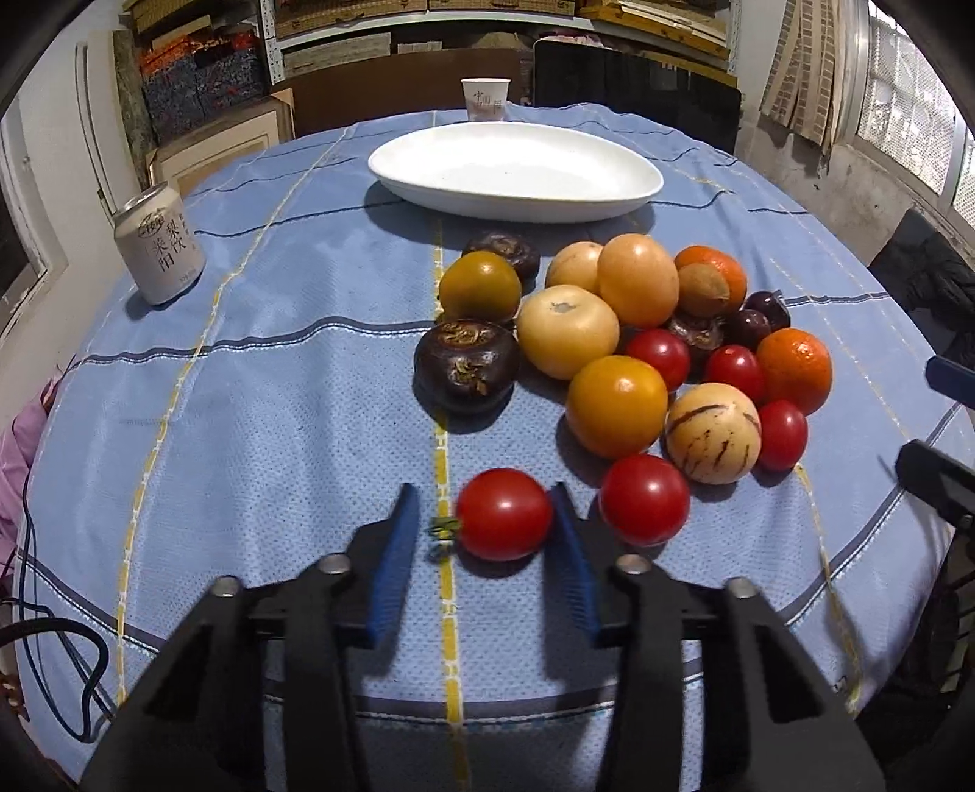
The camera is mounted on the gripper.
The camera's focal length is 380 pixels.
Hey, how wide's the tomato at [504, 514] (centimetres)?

2.9

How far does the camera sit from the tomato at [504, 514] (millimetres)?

102

